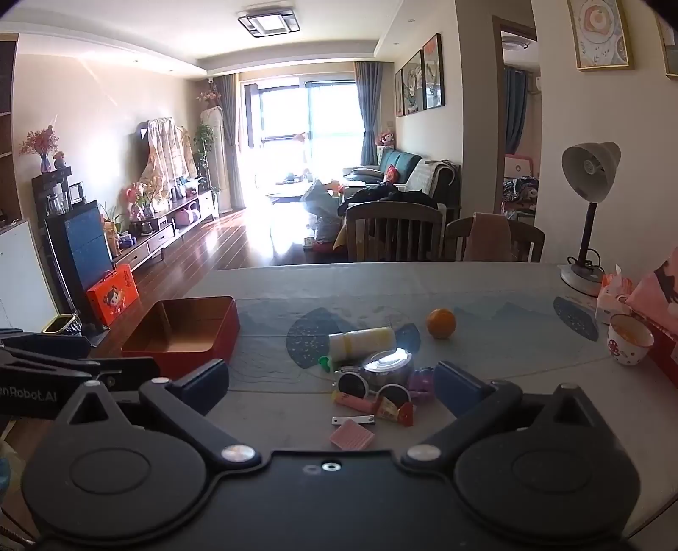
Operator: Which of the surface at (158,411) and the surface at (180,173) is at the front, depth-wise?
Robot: the surface at (158,411)
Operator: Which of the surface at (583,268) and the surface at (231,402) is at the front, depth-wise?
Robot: the surface at (231,402)
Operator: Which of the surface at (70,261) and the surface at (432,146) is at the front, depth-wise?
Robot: the surface at (70,261)
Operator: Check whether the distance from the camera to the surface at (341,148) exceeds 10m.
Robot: no
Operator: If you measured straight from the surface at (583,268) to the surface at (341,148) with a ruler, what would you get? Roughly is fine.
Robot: 4.6m
